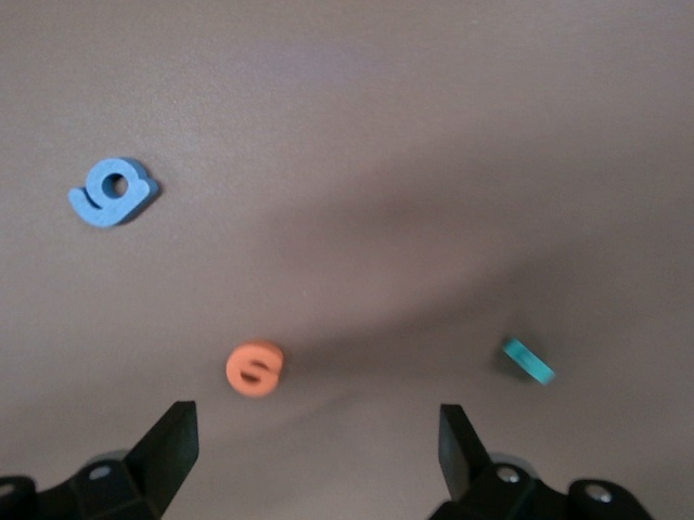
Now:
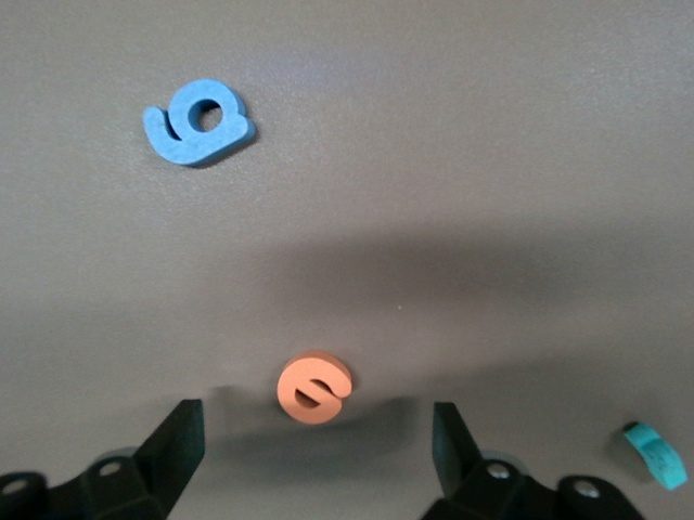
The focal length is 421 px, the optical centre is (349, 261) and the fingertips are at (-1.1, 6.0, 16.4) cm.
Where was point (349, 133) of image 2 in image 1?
[230, 171]
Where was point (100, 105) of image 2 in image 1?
[35, 194]
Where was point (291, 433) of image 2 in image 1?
[247, 406]
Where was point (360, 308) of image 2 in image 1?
[275, 300]
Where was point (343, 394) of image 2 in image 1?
[277, 369]
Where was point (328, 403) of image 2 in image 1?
[267, 378]
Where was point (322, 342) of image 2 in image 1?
[253, 333]
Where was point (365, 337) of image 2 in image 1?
[285, 321]
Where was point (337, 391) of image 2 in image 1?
[272, 367]
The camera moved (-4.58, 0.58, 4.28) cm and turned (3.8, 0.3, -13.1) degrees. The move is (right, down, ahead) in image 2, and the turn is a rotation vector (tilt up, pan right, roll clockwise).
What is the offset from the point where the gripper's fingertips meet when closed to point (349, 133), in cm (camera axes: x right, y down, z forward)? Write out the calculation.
In image 1: (230, 171)
Lens distortion: small
Without the rotation = (230, 171) rotated by (-3.8, -0.3, 13.1) degrees = (249, 175)
Parallax in x = 249 - 349 = -100 px
Pixels from centre = 249 - 349 = -100 px
Depth = (focal length × move right - pixels from centre × move ahead) / parallax = (421 × (-4.58) - (-100) × 4.28) / (-100) = (-1928.18 - (-428)) / (-100) = -1500.18 / (-100) = 15.0 cm
Right of the camera = (x - centre x) × depth / focal length = (349 - 349) × 15.0 / 421 = 0.0 cm
Down from the camera = (y - centre y) × depth / focal length = (133 - 261) × 15.0 / 421 = -4.6 cm
Offset = (right, down, depth) - fingertips = (0.0, -4.6, 15.0) - (-1.1, 6.0, 16.4) = (1.1, -10.6, -1.4) cm
Between the fingers? no
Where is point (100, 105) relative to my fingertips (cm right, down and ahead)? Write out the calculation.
In image 1: (35, 194)
Lens distortion: small
Without the rotation = (35, 194) rotated by (-3.8, -0.3, 13.1) degrees = (56, 153)
Parallax in y = 153 - 105 = 48 px
Pixels from centre = 153 - 261 = -108 px
Depth = (focal length × move down - pixels from centre × move ahead) / parallax = (421 × 0.58 - (-108) × 4.28) / 48 = (244.18 - (-462.24)) / 48 = 706.42 / 48 = 14.7 cm
Right of the camera = (x - centre x) × depth / focal length = (100 - 349) × 14.7 / 421 = -8.7 cm
Down from the camera = (y - centre y) × depth / focal length = (105 - 261) × 14.7 / 421 = -5.4 cm
Offset = (right, down, depth) - fingertips = (-8.7, -5.4, 14.7) - (-1.1, 6.0, 16.4) = (-7.6, -11.4, -1.7) cm
Between the fingers? no
